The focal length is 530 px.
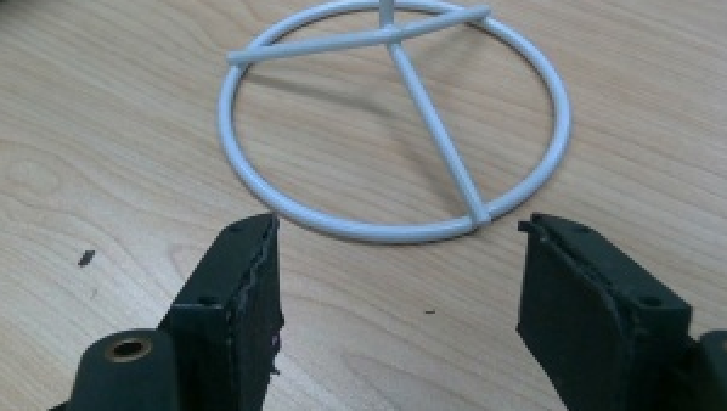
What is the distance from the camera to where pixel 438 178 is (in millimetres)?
188

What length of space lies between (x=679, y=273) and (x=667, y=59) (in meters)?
0.11

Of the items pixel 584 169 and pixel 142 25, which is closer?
pixel 584 169

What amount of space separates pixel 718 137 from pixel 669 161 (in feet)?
0.09

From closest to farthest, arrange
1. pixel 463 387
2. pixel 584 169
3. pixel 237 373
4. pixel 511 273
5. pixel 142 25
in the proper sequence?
pixel 237 373, pixel 463 387, pixel 511 273, pixel 584 169, pixel 142 25

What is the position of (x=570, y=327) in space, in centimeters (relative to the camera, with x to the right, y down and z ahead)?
(3.3, 2.0, 8.5)

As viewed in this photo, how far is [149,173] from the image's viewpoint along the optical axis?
19.0 cm

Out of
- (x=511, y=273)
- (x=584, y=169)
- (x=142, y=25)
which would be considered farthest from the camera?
(x=142, y=25)

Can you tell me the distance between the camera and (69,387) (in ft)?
0.47

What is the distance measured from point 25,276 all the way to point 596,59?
0.23 meters

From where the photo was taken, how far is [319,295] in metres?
0.16

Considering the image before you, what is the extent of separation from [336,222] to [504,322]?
6.0 cm

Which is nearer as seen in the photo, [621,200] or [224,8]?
[621,200]

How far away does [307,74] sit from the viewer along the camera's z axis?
0.728 ft

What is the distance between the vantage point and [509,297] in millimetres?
159

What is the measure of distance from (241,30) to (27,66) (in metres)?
0.09

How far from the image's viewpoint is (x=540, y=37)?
237 mm

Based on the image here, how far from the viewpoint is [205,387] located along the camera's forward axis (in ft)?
0.23

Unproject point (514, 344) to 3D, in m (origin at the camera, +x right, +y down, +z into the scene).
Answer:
(0.043, 0.040, 0.150)

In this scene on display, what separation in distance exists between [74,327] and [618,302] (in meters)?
0.15

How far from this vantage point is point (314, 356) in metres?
0.15

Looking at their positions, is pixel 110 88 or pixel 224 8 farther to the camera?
pixel 224 8

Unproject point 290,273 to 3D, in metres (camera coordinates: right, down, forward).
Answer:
(-0.023, 0.021, 0.164)
